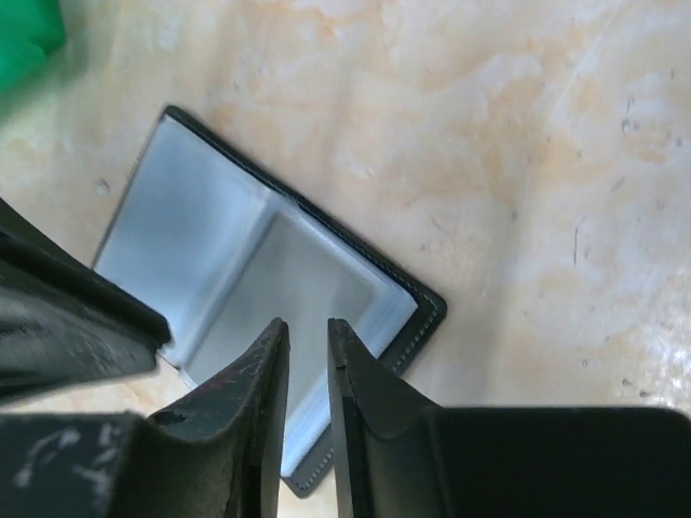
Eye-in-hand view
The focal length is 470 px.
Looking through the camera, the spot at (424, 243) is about 0.18 meters away.
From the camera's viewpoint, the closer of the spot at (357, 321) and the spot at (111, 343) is the spot at (111, 343).
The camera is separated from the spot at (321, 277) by 0.18 meters.
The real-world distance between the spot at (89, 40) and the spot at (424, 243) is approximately 0.21 meters.
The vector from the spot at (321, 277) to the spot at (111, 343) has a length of 0.08 meters.
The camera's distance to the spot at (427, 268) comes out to 0.18 meters.
